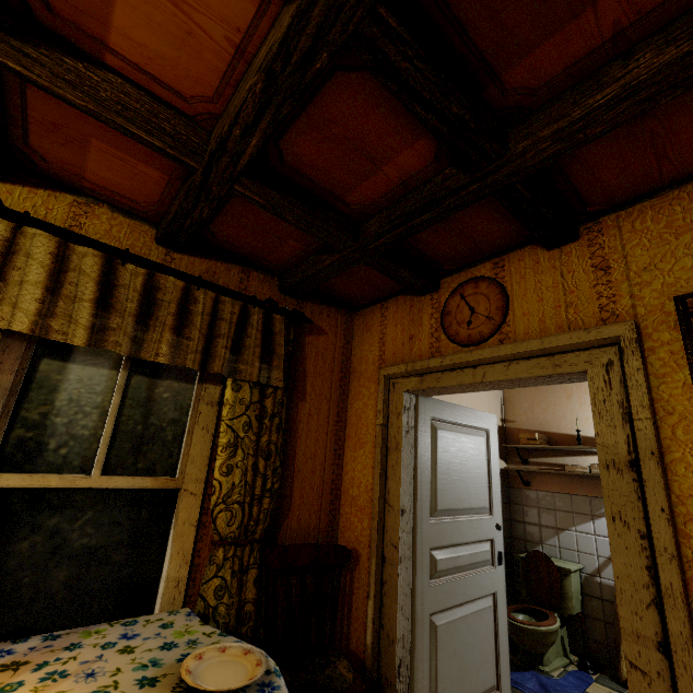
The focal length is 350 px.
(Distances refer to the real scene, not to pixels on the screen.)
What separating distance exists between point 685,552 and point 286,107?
2119 mm

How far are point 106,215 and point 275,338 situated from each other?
1.17 meters

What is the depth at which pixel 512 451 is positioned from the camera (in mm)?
4362

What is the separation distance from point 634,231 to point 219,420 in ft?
7.91

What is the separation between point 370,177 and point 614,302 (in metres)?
1.27

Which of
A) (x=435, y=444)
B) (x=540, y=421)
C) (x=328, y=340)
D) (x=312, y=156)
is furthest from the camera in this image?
(x=540, y=421)

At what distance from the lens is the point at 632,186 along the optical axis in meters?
1.60

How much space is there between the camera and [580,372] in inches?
64.8

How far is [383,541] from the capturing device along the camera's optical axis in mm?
2246

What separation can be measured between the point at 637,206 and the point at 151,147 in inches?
86.0

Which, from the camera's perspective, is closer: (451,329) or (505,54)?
(505,54)

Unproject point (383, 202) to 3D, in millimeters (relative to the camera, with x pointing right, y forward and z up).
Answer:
(190, 1817, 745)

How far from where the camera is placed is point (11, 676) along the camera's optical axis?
3.80 feet

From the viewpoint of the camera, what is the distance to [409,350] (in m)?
2.51

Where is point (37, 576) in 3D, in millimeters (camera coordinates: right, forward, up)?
(-1402, 1580, -1045)

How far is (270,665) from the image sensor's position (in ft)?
4.40

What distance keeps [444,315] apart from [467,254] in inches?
16.2

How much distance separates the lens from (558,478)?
391 cm

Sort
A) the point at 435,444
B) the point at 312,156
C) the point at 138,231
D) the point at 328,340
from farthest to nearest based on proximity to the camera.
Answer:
1. the point at 328,340
2. the point at 435,444
3. the point at 138,231
4. the point at 312,156

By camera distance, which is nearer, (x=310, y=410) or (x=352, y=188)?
(x=352, y=188)

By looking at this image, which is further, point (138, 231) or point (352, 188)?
point (138, 231)

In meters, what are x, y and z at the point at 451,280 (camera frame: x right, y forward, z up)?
(0.71, 2.37, 0.45)

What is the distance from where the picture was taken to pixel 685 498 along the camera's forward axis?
1.29 meters
